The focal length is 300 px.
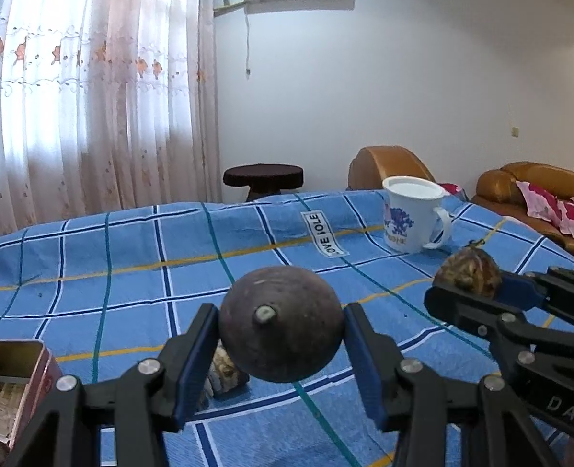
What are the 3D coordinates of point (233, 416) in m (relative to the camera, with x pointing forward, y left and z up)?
(0.168, 0.036, -0.124)

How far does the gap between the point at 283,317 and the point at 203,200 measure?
7.636ft

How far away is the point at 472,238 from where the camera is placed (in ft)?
1.270

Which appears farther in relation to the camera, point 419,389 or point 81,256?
point 81,256

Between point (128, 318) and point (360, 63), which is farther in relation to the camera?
point (360, 63)

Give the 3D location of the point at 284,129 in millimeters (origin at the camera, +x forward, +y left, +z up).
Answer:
(2437, 16, 901)

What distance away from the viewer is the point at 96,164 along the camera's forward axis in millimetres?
1151

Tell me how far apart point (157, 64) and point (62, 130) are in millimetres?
862

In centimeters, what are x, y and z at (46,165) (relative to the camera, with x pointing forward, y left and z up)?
(88.0, 98.5, 28.2)

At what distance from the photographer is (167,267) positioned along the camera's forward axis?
0.357 m

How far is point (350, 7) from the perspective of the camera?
1946 millimetres

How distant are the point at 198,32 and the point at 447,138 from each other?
2297 mm

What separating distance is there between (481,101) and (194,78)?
2505 mm

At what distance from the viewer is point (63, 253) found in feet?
1.076

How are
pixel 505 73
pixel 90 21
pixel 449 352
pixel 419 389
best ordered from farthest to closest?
pixel 505 73 > pixel 90 21 > pixel 449 352 > pixel 419 389

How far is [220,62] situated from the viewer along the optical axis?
2.259 m

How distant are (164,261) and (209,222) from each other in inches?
3.38

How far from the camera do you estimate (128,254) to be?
1.171ft

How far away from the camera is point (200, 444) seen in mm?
144

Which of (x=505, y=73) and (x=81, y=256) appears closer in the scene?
(x=81, y=256)

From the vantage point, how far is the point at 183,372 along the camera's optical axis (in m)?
0.074

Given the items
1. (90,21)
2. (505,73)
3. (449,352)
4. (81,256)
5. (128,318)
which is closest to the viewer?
(449,352)

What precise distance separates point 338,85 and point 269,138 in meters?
0.765
